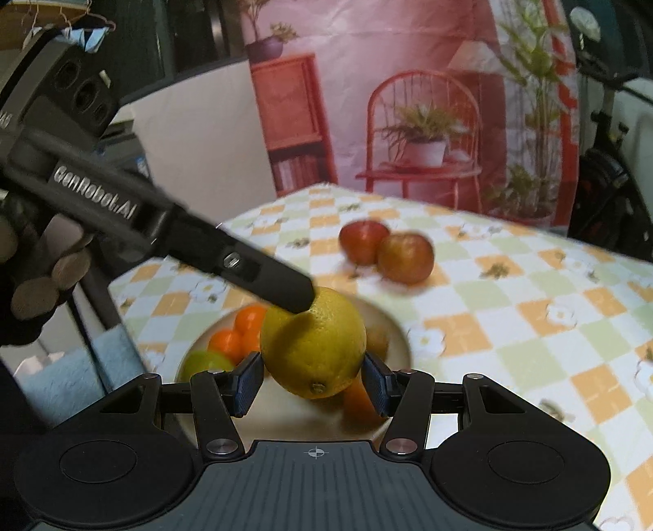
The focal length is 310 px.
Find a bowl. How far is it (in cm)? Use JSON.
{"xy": [280, 415], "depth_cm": 22.2}
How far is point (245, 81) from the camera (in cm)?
104.5
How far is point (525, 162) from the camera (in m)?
0.87
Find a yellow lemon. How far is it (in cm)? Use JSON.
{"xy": [314, 351], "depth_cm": 12.4}
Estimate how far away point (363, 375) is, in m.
0.13
